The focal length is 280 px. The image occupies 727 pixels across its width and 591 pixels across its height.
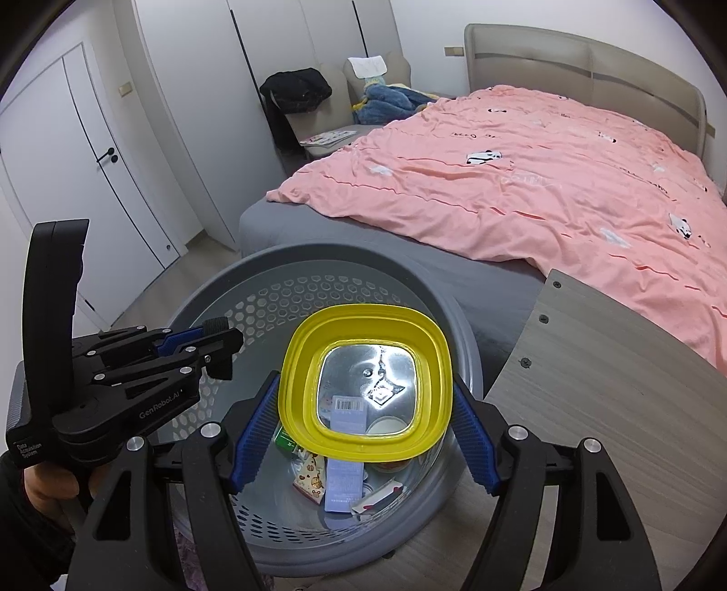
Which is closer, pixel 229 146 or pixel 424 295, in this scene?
pixel 424 295

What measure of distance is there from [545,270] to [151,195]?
6.853 feet

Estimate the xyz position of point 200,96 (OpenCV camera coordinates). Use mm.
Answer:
(-826, -1051, 927)

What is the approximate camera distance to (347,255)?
0.24 m

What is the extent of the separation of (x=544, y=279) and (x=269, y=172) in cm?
158.2

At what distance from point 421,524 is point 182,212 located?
84.42 inches

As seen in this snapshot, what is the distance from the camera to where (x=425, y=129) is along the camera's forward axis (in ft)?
2.81

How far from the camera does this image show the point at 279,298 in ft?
0.94

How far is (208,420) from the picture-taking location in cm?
23.7

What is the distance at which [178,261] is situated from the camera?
1.72 m

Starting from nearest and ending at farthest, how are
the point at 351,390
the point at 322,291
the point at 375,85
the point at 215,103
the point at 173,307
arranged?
the point at 351,390 → the point at 322,291 → the point at 215,103 → the point at 375,85 → the point at 173,307

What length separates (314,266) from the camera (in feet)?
0.86

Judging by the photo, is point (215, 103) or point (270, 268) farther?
point (215, 103)

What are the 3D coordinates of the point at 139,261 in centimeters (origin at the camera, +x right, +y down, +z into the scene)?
(-158.2, -30.4, 148.0)

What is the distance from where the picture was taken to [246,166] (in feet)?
4.42

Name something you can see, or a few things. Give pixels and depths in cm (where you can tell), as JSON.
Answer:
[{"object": "small box", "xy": [345, 482], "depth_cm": 28.1}, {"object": "yellow-rimmed clear plastic container", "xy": [363, 318]}, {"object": "pink quilt", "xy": [545, 181], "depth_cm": 45.8}, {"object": "grey perforated basket", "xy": [317, 259], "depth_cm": 25.8}, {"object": "grey wooden board", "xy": [614, 386]}]

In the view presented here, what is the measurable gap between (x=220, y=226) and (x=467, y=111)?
1.47 m

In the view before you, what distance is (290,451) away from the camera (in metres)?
0.35
